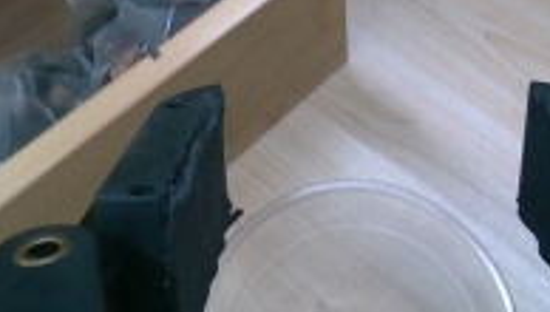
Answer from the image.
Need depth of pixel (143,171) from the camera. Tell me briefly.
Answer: About 3.0 inches.
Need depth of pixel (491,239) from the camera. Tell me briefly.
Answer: About 9.3 inches.
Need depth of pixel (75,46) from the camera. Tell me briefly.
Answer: About 10.2 inches.
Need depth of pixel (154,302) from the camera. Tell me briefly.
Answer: About 2.9 inches.
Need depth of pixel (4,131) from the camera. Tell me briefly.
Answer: About 8.7 inches.
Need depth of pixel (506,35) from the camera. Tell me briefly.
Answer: About 11.0 inches.
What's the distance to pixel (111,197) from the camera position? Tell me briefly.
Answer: Looks like 2.8 inches.
